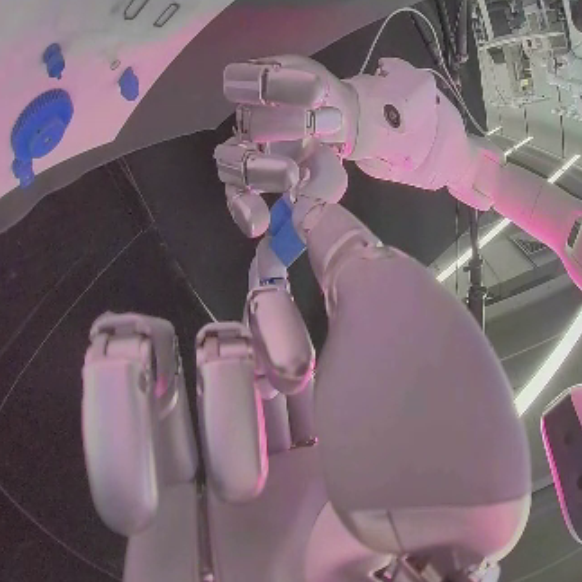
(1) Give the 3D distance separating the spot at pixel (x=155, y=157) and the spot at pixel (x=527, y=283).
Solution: Approximately 138.8 in
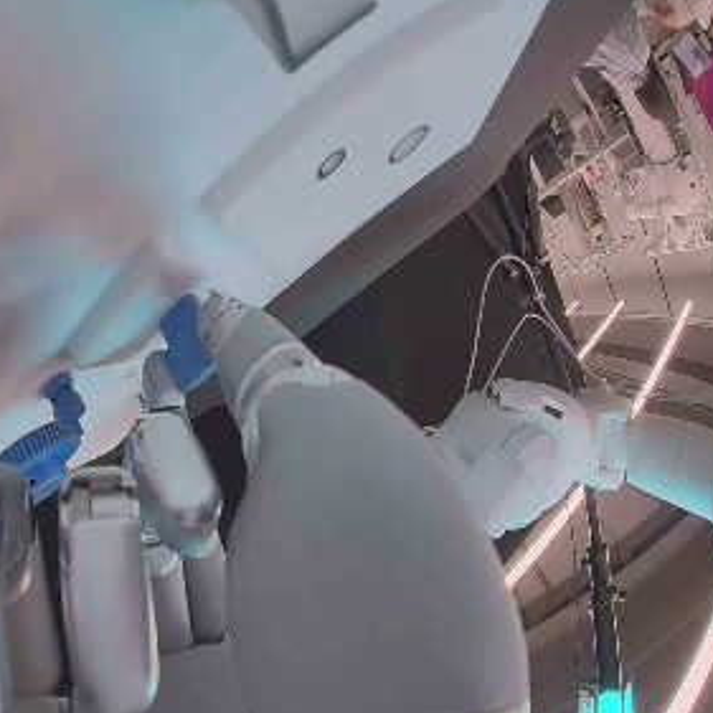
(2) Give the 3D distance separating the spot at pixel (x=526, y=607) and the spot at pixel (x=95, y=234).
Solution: Approximately 140.8 in
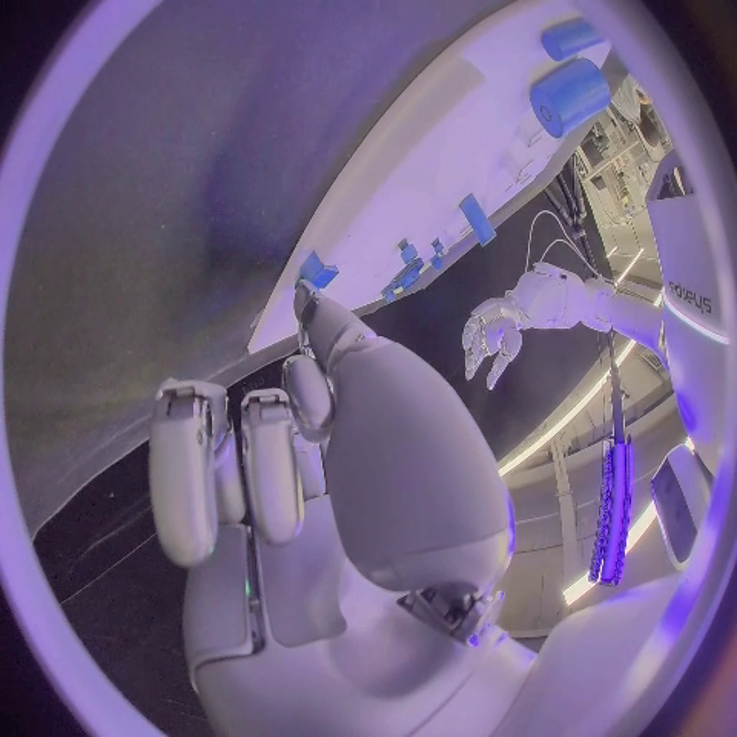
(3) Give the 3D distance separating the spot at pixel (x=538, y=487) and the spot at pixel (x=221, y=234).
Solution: Approximately 125.6 in
